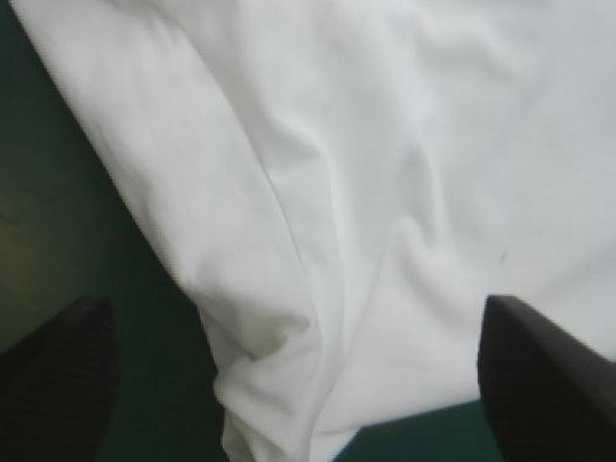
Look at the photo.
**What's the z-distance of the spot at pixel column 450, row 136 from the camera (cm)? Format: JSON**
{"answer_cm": 24.4}

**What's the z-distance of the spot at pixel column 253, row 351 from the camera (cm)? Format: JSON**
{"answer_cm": 21.9}

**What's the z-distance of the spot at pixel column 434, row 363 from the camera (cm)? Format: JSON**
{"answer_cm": 26.4}

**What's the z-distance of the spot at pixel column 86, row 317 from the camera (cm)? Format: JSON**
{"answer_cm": 10.5}

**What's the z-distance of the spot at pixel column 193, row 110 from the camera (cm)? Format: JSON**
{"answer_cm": 22.6}

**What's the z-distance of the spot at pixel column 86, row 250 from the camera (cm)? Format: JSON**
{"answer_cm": 24.2}

